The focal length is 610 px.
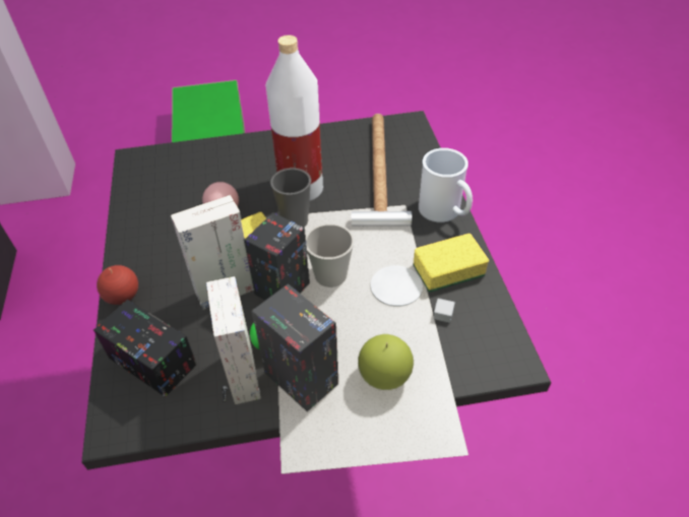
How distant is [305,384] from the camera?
32.45 inches

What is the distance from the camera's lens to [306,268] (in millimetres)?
1009

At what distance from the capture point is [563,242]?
87.28 inches

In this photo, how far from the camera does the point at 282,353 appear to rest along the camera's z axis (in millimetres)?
815

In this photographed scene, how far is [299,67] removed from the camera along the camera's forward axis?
1.00 meters

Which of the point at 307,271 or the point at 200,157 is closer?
the point at 307,271

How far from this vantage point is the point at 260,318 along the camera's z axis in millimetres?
800

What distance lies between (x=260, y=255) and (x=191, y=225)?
0.11 meters

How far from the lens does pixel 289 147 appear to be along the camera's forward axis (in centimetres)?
109.1

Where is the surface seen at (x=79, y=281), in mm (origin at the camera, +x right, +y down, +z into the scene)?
(-936, 83, 2124)

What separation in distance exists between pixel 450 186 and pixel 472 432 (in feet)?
2.98

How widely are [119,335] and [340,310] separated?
348 millimetres

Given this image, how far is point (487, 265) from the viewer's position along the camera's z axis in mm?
1030

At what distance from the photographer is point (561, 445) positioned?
5.543 ft

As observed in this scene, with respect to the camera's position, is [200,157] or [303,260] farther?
[200,157]

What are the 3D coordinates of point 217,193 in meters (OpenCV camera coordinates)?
(-0.233, -0.119, 1.113)

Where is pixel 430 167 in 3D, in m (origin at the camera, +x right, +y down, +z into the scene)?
(0.159, -0.169, 1.134)

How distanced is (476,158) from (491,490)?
1404 millimetres

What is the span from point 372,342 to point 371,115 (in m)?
2.05

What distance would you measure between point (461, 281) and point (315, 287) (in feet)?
0.82
